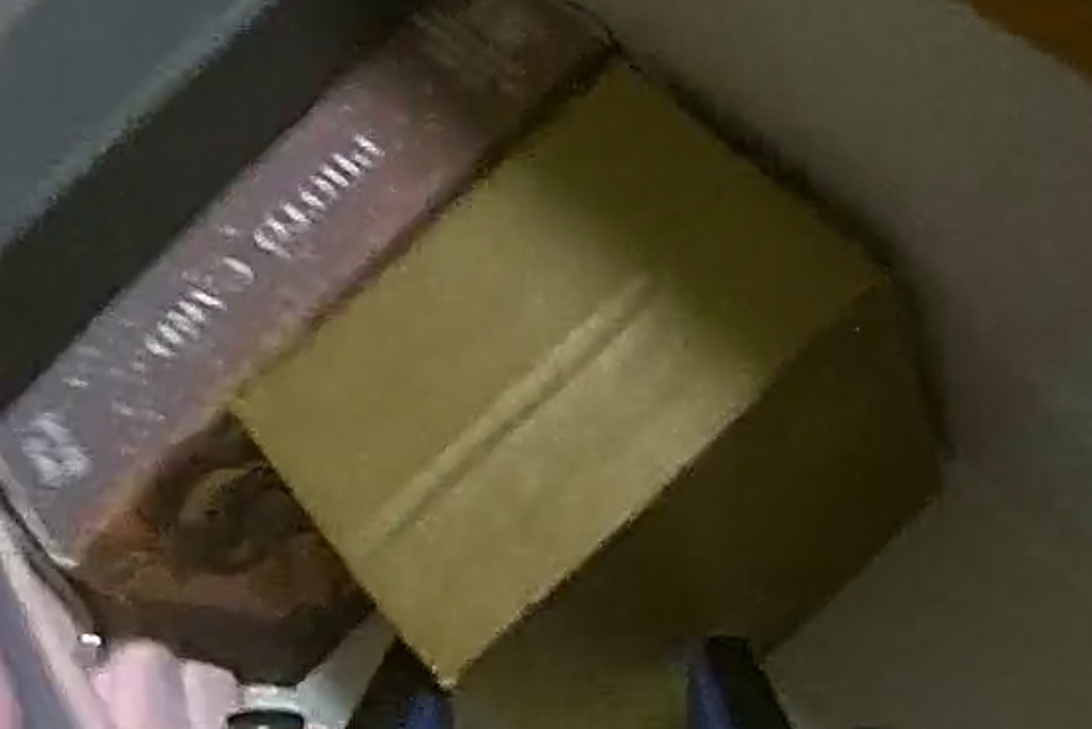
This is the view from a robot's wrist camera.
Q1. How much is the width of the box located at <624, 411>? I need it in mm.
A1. 59 millimeters.

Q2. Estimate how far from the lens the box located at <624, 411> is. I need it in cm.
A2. 14.5 centimeters.

